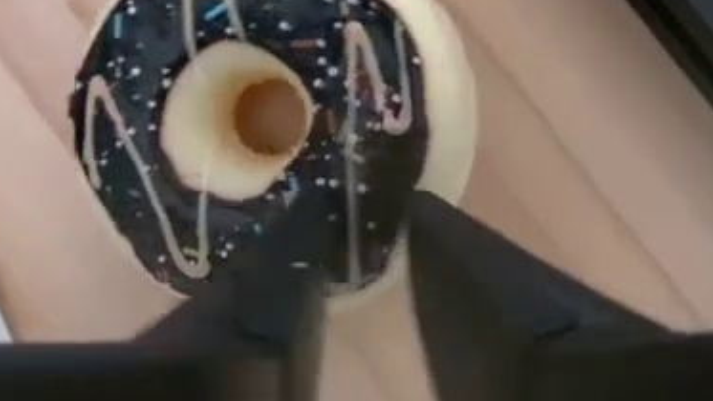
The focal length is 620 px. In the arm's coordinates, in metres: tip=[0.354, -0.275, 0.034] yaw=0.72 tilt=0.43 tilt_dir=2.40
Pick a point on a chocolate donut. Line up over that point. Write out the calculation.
Chocolate donut: pixel (262, 107)
Spot straight below the gripper: (376, 218)
Error right in the picture ~ -0.022 m
Error up in the picture ~ 0.021 m
Picture right, in the arm's axes = (cos(yaw), sin(yaw)) = (cos(0.72), sin(0.72)) = (0.752, 0.659)
Picture up, in the arm's axes = (-sin(yaw), cos(yaw)) = (-0.659, 0.752)
Move = error right * picture right + error up * picture up = -0.022 * (0.752, 0.659) + 0.021 * (-0.659, 0.752) = (-0.030, 0.001) m
Goal = tip + move = (0.354, -0.275) + (-0.030, 0.001) = (0.324, -0.274) m
Length of the move = sqrt((-0.030)**2 + 0.001**2) = 0.030 m
Lined up before moving (within 0.02 m)? 0.030 >= 0.02, so no
